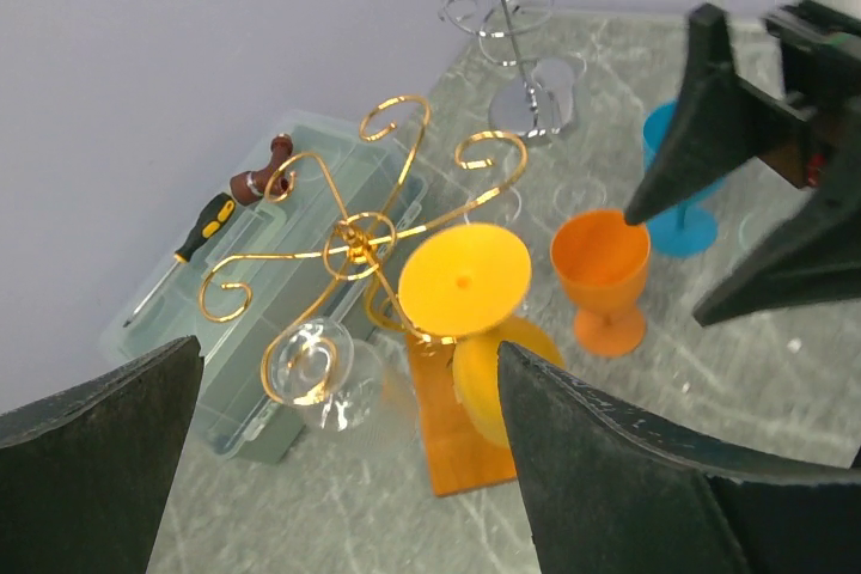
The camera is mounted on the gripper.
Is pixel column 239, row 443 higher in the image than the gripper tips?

no

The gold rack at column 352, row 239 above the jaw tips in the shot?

yes

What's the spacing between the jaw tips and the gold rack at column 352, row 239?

around 222 mm

